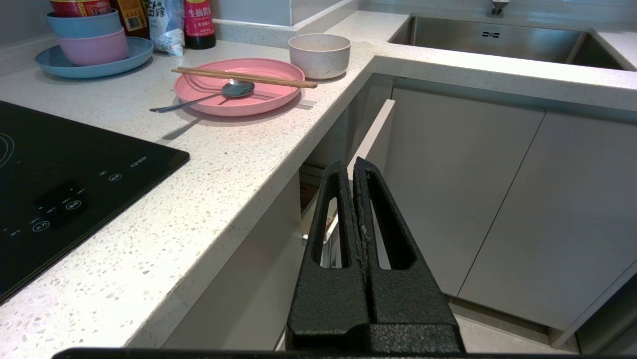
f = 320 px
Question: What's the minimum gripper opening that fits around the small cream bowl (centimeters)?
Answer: 10.6

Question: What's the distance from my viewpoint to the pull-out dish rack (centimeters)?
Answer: 58.3

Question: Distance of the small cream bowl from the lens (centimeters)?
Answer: 55.1

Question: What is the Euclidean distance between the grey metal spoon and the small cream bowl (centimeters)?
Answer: 19.9

